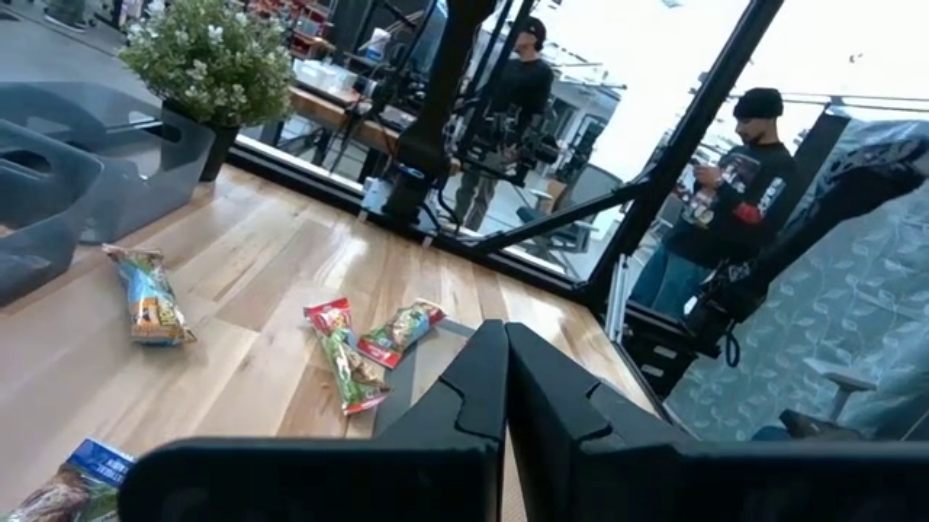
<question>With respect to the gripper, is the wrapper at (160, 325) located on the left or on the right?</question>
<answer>left</answer>
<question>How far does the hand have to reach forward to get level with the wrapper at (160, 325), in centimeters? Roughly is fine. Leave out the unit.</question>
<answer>19</answer>
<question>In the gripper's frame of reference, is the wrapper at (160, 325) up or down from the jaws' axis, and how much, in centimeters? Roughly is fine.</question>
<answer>down by 9</answer>
